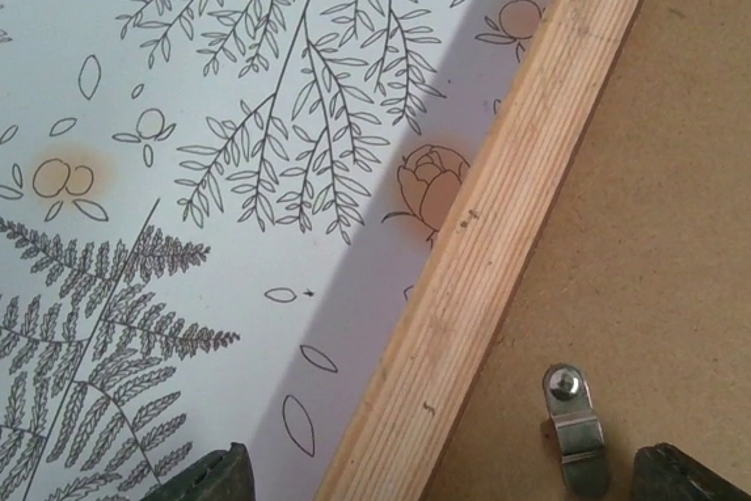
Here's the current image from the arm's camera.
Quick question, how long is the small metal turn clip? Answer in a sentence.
The longest visible dimension of the small metal turn clip is 2.4 centimetres.

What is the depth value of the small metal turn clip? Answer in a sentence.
Along the camera's viewing axis, the small metal turn clip is 10.2 centimetres out.

